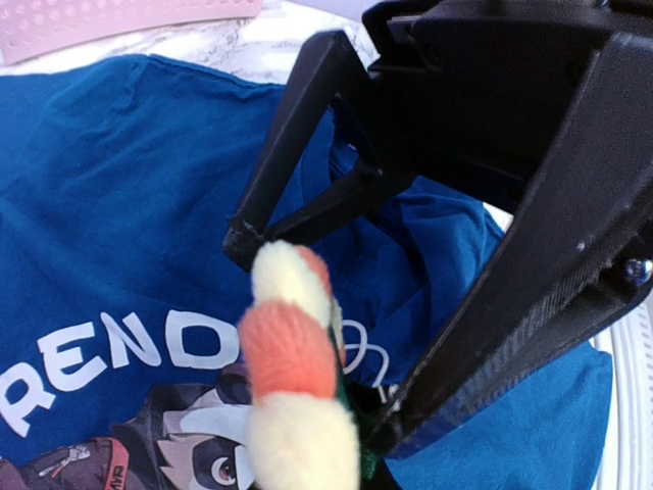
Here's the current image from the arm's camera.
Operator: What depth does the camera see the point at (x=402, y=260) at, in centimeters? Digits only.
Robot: 17.5
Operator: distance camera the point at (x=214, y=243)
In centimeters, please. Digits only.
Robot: 16.1
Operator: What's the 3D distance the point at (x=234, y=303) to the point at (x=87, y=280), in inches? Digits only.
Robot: 2.8
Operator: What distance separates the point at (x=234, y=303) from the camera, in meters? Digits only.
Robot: 0.147
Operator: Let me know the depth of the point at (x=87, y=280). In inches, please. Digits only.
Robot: 5.2
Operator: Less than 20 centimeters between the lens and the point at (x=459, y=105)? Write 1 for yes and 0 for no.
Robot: 1
